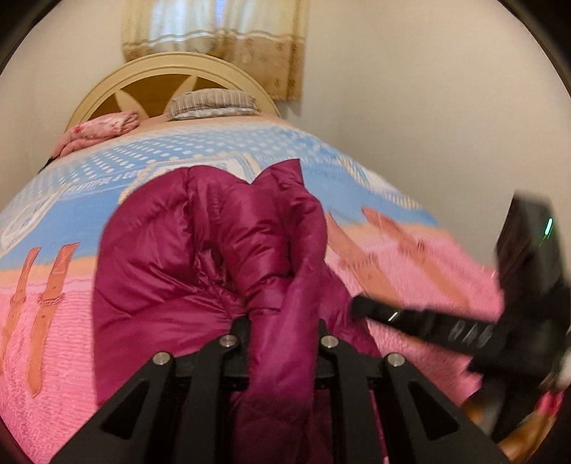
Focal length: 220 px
the striped pillow near [214, 104] further than 83 in from cam -> No.
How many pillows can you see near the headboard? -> There are two pillows.
What's nearer the camera in this picture, the spot at [269, 84] or the cream headboard near [150, 89]? -> cream headboard near [150, 89]
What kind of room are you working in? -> A bedroom.
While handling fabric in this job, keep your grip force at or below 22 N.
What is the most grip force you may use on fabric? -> You may use at most 22 N.
I want to know how far the spot at [113, 163] is from the camera. [inches] Number only. -> 20.7
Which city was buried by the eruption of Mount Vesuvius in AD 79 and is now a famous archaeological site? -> Pompeii was buried by that eruption.
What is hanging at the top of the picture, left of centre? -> It is a pale, cream-coloured curtain.
